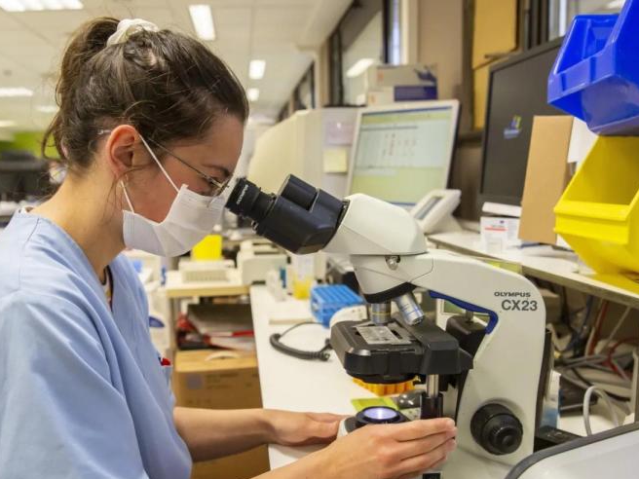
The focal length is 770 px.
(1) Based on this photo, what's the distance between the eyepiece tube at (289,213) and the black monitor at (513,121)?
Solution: around 826 mm
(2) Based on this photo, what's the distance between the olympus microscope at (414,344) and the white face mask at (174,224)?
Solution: around 307 mm
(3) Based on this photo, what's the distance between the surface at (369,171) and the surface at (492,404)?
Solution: around 1253 mm
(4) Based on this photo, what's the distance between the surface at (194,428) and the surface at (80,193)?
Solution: around 375 mm
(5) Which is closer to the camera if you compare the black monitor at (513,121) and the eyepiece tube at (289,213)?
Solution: the eyepiece tube
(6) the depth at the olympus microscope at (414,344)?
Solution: around 803 mm
